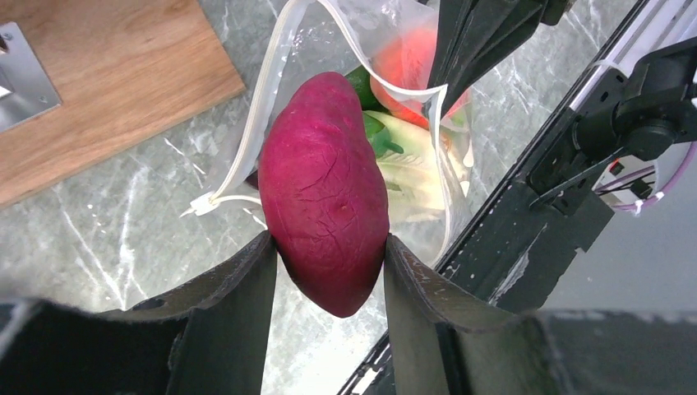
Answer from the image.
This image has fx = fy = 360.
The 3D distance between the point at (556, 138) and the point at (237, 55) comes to 39 centimetres.
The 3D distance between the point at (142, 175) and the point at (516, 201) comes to 42 centimetres.
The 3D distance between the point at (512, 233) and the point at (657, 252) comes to 19 centimetres.
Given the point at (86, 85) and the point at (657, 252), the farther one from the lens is the point at (657, 252).
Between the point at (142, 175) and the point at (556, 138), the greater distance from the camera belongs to the point at (556, 138).
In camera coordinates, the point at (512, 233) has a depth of 41 centimetres.
